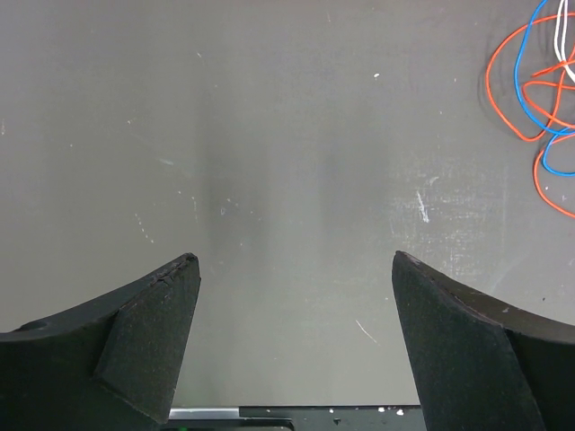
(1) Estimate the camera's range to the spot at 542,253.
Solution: The spot at 542,253 sits about 29.4 centimeters away.
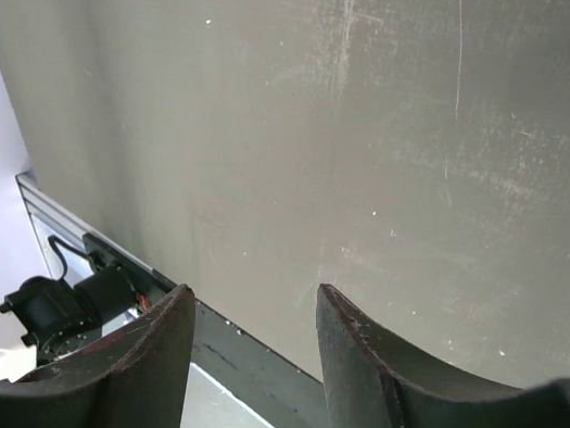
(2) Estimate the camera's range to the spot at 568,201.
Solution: The spot at 568,201 sits about 19.9 centimeters away.
